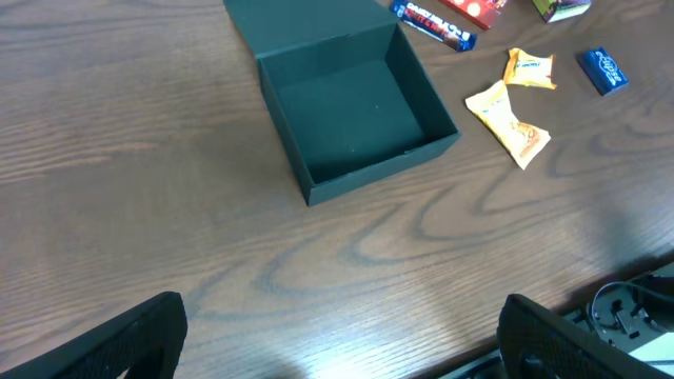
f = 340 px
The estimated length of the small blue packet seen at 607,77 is 3.1 inches.
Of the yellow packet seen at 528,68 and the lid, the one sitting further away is the yellow packet.
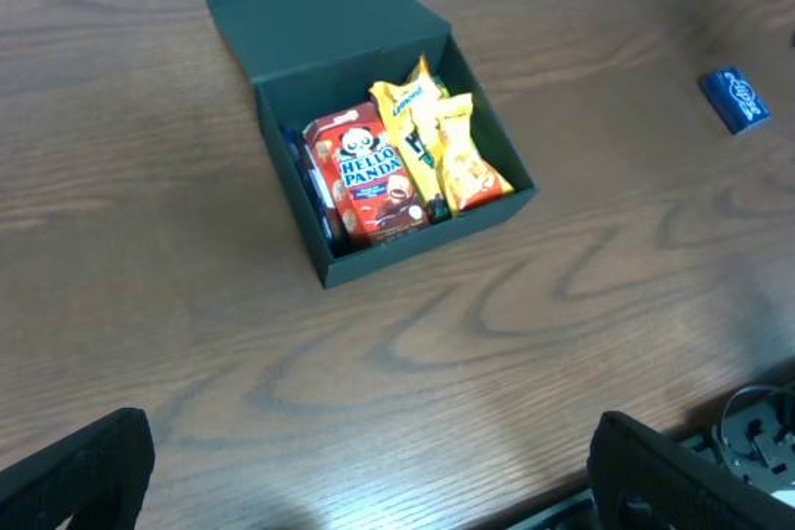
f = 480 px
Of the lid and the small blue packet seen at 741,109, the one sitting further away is the small blue packet.
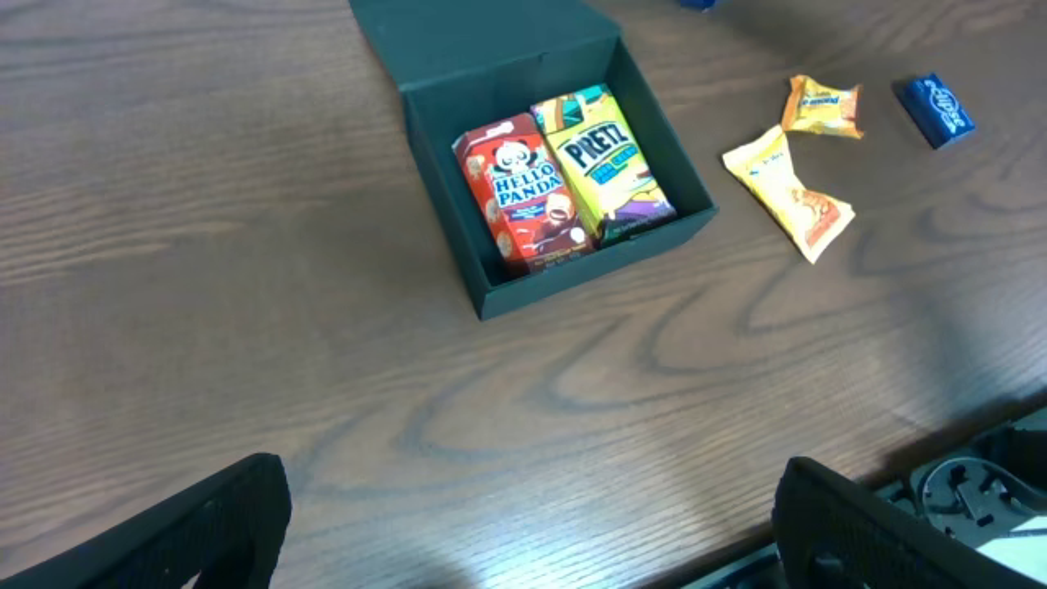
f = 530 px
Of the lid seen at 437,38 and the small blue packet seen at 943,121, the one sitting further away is the small blue packet.
